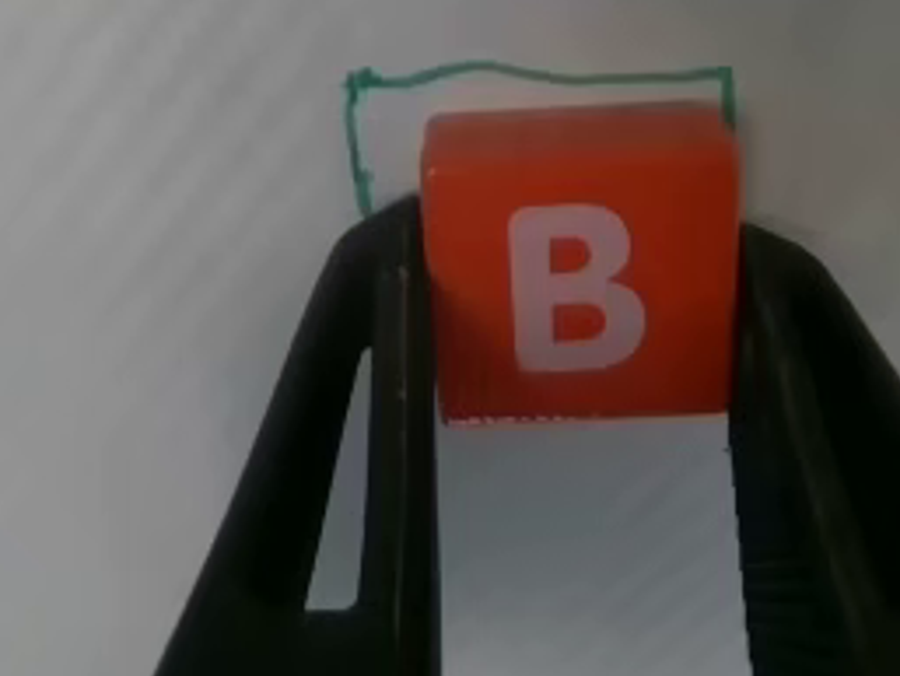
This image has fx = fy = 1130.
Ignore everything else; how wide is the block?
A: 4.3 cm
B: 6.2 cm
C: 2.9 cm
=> C
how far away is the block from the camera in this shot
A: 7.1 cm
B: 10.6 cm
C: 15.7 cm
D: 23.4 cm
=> B
